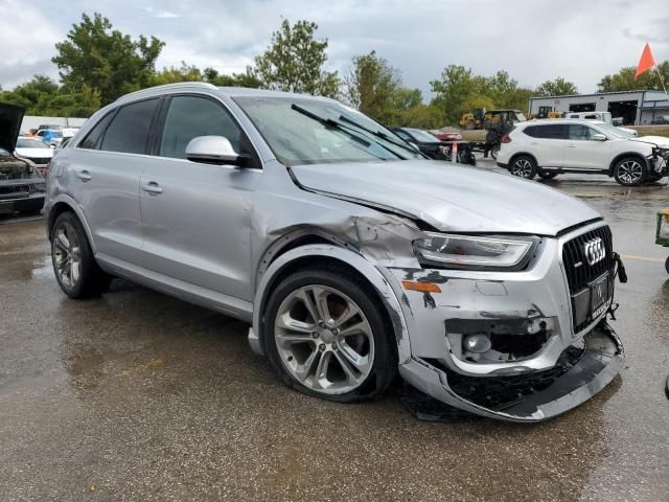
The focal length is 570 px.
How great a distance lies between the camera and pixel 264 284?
3025 millimetres

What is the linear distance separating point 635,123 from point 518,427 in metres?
56.4

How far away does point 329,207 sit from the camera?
2.81m

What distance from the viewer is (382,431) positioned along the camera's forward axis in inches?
107

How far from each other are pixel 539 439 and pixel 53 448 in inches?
87.8

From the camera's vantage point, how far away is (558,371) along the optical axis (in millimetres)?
2902

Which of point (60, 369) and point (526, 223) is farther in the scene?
point (60, 369)

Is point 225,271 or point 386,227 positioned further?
point 225,271

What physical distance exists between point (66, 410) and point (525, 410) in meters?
2.29

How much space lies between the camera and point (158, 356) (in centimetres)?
367

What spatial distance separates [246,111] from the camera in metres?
3.47

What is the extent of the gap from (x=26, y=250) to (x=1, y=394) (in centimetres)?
465

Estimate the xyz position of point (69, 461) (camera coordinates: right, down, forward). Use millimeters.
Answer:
(-1155, 918, 2492)

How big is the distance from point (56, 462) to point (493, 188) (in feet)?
8.10

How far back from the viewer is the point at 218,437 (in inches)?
106

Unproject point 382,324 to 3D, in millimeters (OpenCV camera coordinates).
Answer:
(221, 342, 2654)

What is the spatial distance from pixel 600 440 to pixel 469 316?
887mm

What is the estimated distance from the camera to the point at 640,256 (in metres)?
6.44

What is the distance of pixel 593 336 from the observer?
3.33 meters

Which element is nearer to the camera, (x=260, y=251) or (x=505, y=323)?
(x=505, y=323)

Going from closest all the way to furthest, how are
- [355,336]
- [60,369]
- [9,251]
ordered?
[355,336], [60,369], [9,251]

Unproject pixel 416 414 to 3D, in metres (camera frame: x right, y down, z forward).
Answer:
(0.40, 0.80, 2.80)

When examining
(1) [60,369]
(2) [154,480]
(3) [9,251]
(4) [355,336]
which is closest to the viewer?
(2) [154,480]
